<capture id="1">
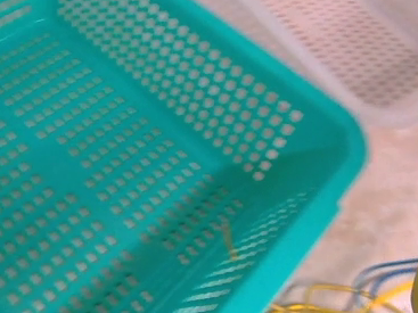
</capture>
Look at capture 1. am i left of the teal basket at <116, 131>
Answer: No.
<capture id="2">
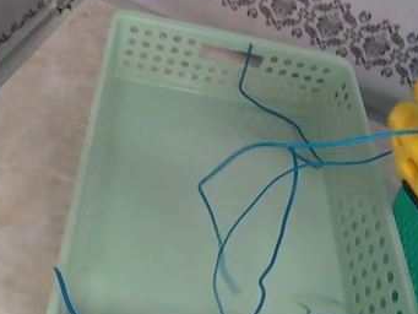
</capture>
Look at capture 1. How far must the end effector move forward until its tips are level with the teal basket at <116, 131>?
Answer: About 10.3 in.
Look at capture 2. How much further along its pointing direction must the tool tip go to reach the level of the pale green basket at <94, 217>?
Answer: About 10.3 in.
